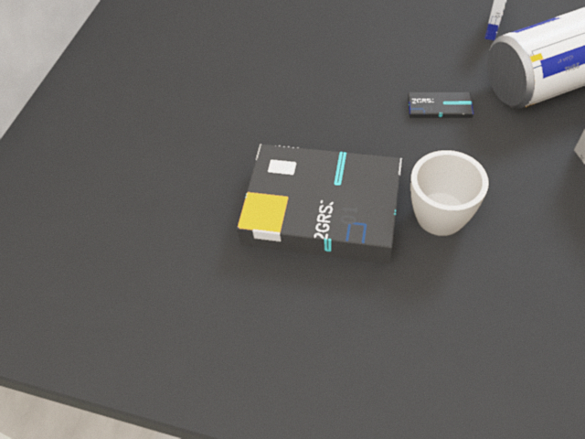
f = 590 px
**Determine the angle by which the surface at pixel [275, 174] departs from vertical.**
90°.

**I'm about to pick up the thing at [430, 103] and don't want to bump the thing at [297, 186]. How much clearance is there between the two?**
6.9 cm.

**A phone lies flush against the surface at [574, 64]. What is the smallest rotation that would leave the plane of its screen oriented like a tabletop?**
60°.

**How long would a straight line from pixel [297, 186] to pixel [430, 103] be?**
16.1 cm.

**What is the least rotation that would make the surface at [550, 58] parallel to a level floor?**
39°.

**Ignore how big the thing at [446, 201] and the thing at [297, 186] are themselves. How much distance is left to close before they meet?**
1.1 cm.

